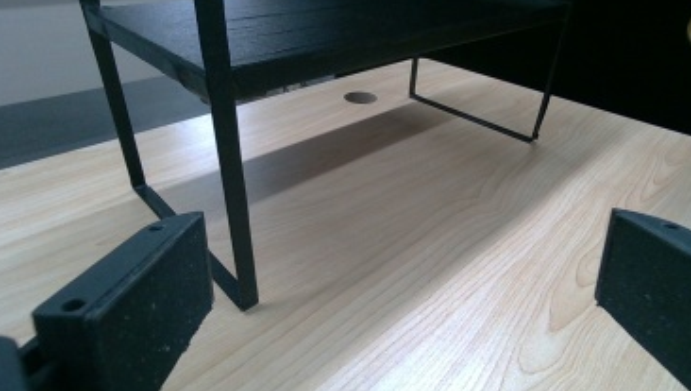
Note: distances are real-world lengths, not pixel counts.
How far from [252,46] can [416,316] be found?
242 millimetres

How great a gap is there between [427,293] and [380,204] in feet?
0.472

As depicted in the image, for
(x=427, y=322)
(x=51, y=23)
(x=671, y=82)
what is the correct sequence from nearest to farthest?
(x=427, y=322) → (x=671, y=82) → (x=51, y=23)

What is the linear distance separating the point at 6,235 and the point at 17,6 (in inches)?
46.71

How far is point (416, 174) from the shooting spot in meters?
0.543

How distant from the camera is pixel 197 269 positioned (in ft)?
0.277

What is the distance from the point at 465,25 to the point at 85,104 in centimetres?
171.6

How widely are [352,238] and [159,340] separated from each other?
13.96 inches

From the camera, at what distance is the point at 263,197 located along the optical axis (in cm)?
48.2

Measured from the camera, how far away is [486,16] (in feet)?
1.375

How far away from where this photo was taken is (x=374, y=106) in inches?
29.45

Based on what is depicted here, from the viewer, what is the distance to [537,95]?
2.777 feet

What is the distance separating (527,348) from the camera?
31.3 centimetres

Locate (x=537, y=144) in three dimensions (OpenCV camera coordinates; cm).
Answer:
(30.4, -8.1, 63.9)

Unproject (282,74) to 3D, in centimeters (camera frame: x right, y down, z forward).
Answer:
(-4.0, -7.7, 26.4)

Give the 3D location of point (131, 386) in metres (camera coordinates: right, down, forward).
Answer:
(-0.033, 0.029, 0.063)

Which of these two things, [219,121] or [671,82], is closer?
[219,121]

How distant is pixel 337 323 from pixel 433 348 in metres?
0.078

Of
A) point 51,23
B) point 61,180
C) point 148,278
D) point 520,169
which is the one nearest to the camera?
point 148,278

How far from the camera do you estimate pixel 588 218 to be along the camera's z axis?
469 mm

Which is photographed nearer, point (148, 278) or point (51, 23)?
point (148, 278)

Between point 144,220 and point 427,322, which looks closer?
point 427,322

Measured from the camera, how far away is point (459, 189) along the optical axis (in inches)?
20.19
